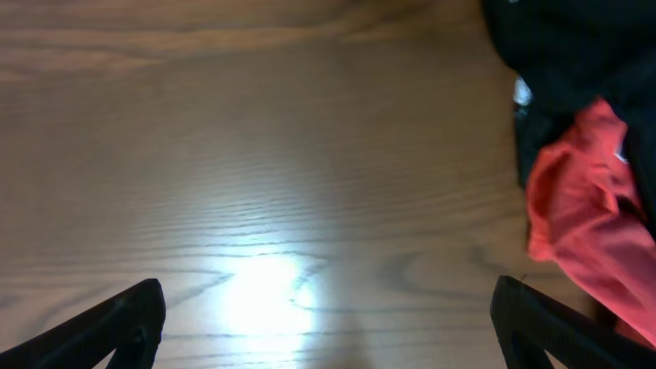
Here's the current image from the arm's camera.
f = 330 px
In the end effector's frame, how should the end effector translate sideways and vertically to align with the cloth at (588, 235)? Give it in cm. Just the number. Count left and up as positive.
[-19, -6]
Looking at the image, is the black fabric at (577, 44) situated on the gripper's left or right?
right
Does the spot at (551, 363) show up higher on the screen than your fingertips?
no
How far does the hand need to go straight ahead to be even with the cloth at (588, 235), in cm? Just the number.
13
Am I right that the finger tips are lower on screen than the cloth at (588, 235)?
yes
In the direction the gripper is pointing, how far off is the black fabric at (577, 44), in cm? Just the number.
18
